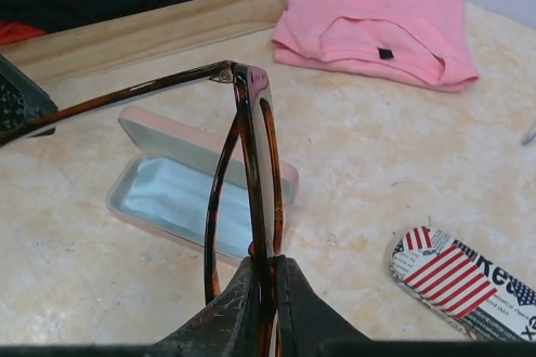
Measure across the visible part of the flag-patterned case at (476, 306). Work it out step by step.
Real size ~ 6.4 cm
Endpoints: (460, 329), (503, 268)
Size in pixels = sqrt((503 - 460)**2 + (329 - 268)**2) = 75 px
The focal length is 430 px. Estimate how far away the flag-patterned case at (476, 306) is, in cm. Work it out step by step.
Depth = focal length * real size / size in pixels = 430 * 6.4 / 75 = 36.7 cm
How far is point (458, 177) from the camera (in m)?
0.451
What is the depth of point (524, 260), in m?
0.411
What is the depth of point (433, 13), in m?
0.539
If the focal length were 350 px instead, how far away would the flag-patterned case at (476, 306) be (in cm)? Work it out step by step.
Depth = focal length * real size / size in pixels = 350 * 6.4 / 75 = 29.9 cm
